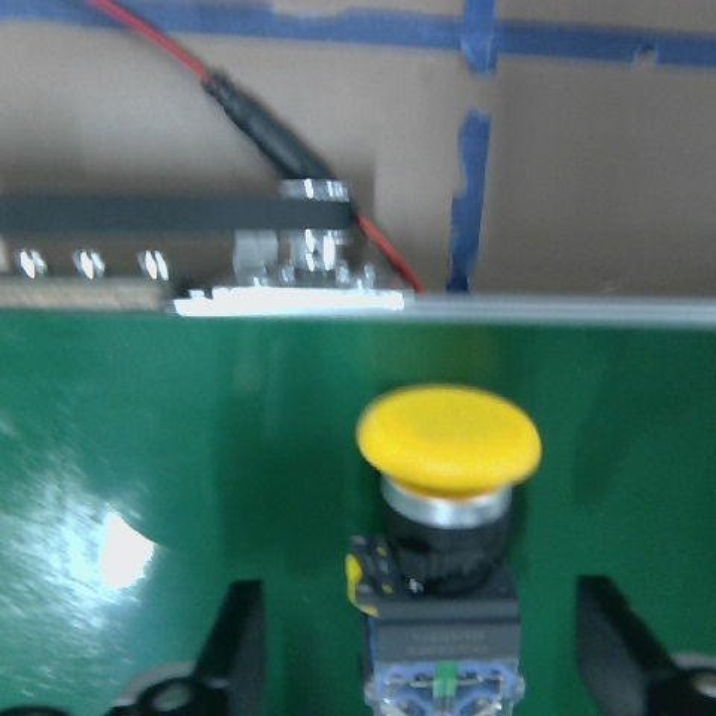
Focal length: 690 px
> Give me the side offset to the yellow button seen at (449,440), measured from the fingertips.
Right 7 mm.
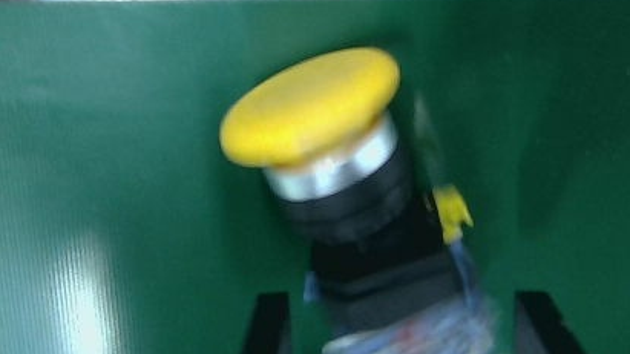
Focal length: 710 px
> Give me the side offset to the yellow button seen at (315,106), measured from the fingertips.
Left 19 mm.
